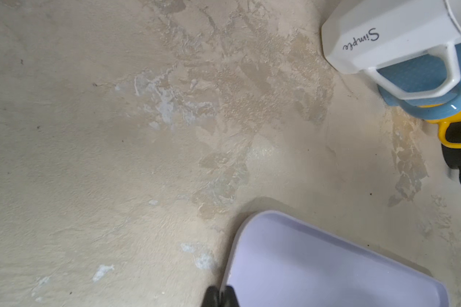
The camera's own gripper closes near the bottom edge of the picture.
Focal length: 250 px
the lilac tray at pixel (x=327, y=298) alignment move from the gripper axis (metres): 0.105 to the right; 0.141 down
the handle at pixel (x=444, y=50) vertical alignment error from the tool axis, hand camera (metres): 0.074 up
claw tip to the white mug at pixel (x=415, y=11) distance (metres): 0.233
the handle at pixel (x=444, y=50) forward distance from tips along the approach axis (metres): 0.149
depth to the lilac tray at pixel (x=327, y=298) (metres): 0.250
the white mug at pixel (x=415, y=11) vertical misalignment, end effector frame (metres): 0.100 up
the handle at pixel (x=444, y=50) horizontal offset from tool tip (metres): 0.176 to the right
